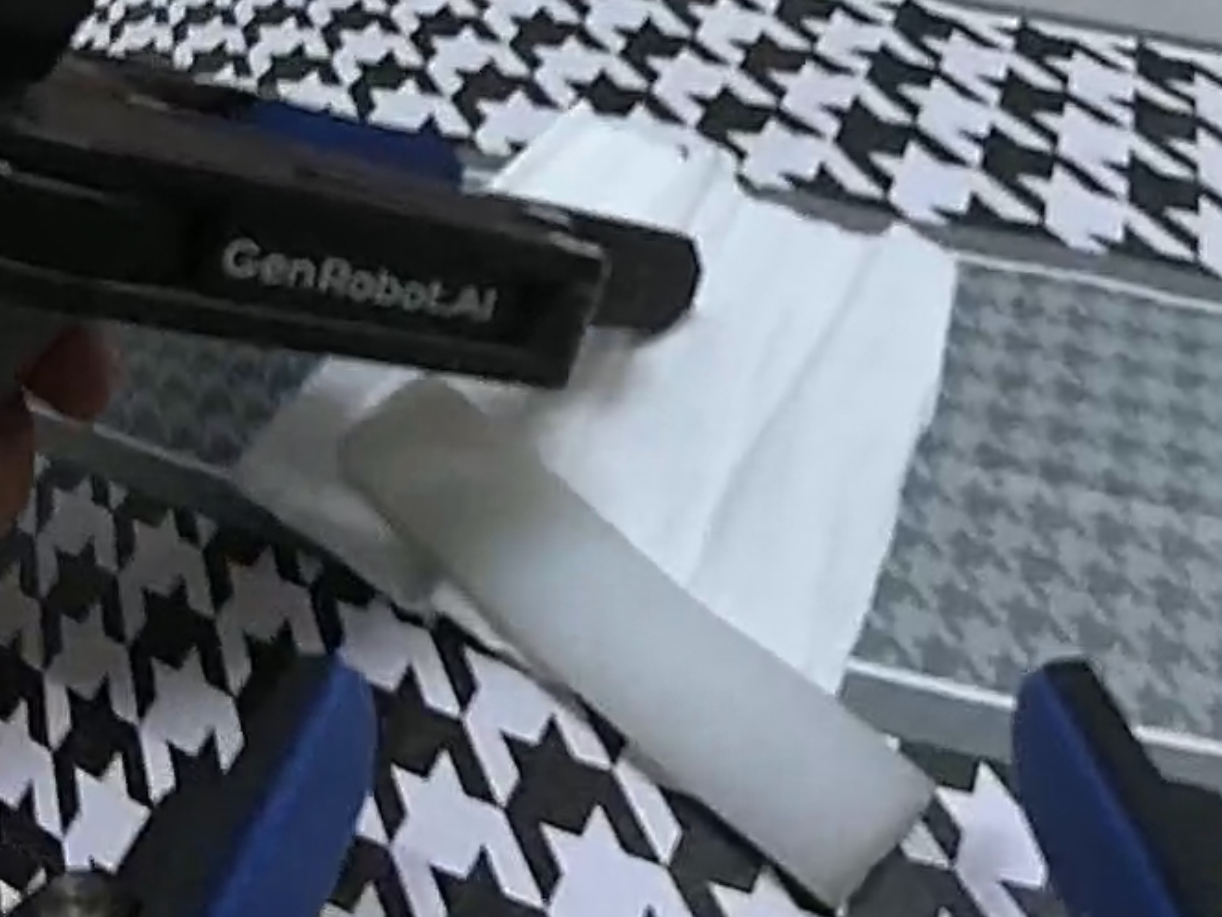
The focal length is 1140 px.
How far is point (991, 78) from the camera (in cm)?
29.6
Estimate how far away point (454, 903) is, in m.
0.139
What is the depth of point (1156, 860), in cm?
8.0
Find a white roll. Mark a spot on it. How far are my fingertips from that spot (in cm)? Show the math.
Where the fingertips would meet: pixel (699, 689), depth ≈ 12.9 cm
White roll: pixel (634, 615), depth ≈ 15.9 cm
Ahead = object depth − fingertip depth = 15.9 − 12.9 = 3.0 cm
Right of the fingertips ≈ -0.9 cm
Down from the fingertips ≈ -0.2 cm
Distance = √(ahead² + right² + down²) = √(3.0² + (-0.9)² + (-0.2)²) = 3.1 cm
